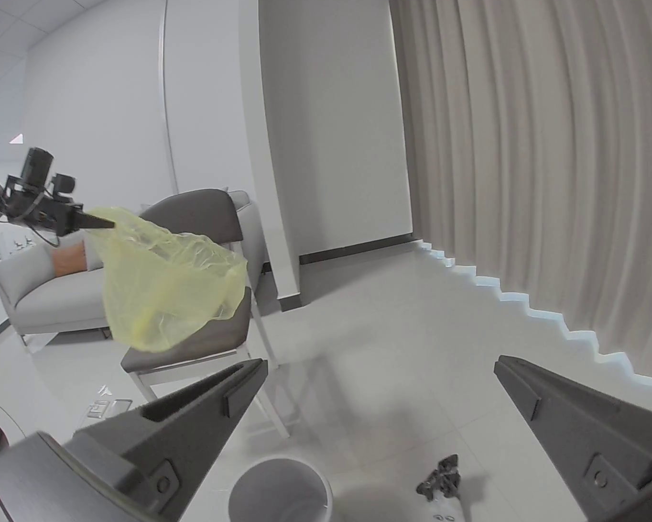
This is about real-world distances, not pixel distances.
Going straight from the point at (209, 47) to the point at (287, 332) covers 2.29 metres.
The vector from the point at (555, 131) to the point at (387, 434) has a length of 1.29 metres.
In camera coordinates, the point at (387, 434) has a depth of 0.70 metres.
